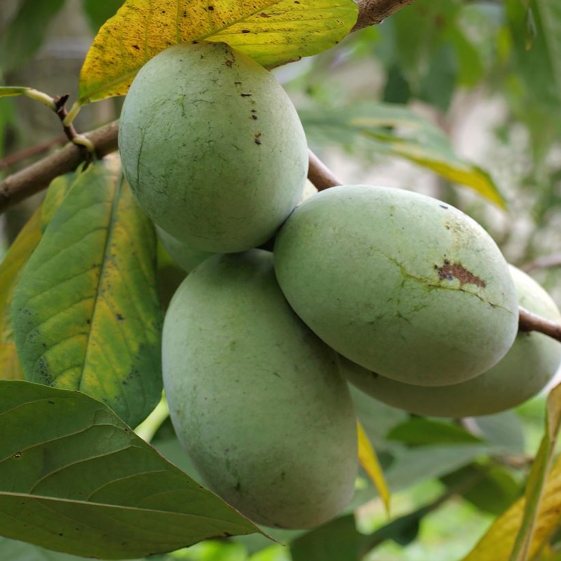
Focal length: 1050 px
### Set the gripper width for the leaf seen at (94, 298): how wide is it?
5.2cm

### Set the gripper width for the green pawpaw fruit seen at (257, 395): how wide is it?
6.0cm

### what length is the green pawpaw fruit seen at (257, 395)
9.7cm

